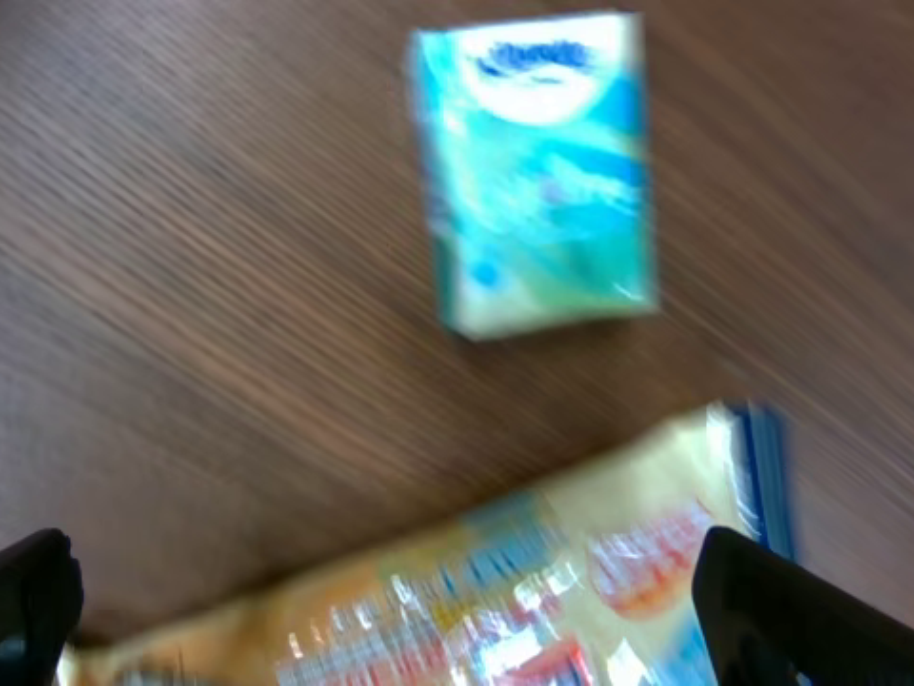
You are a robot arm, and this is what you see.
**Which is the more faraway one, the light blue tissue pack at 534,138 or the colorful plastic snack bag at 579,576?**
The colorful plastic snack bag

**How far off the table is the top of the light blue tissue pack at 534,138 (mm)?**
28 mm

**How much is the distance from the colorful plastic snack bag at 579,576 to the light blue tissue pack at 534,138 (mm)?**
122 mm

